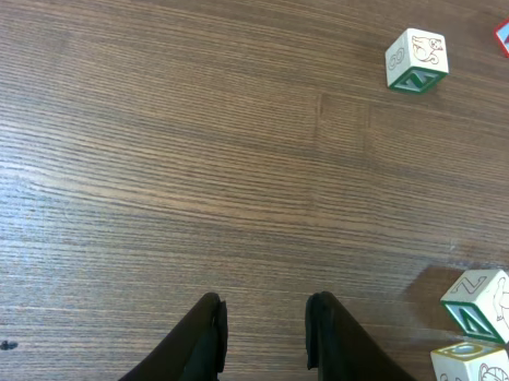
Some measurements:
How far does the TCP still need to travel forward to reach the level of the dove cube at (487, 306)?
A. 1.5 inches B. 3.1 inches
B
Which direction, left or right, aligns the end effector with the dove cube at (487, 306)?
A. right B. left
A
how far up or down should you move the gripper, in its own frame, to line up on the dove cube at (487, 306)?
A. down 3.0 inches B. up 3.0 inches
A
